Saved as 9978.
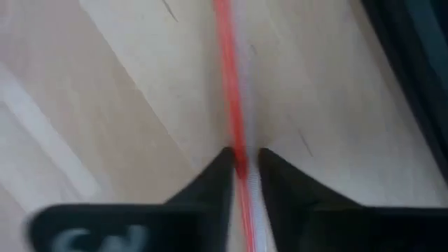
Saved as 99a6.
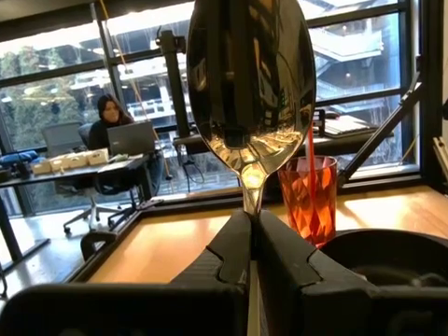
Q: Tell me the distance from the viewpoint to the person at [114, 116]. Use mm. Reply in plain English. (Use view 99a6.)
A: 2661 mm, roughly.
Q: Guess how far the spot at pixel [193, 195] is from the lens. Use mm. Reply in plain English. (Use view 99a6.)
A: Around 886 mm.
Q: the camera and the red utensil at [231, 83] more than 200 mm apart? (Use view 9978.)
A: No
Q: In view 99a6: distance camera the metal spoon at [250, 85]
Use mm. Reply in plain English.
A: I'd estimate 105 mm.
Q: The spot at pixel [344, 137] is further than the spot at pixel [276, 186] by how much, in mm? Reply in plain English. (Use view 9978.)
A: I'd say 24 mm.
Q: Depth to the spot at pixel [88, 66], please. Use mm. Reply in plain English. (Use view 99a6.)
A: Depth: 3341 mm.
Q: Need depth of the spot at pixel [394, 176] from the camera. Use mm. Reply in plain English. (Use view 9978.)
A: Approximately 101 mm.
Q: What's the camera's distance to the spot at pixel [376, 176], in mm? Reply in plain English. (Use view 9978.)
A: Maybe 102 mm.
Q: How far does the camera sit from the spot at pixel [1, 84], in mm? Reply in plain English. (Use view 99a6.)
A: About 3450 mm from the camera.
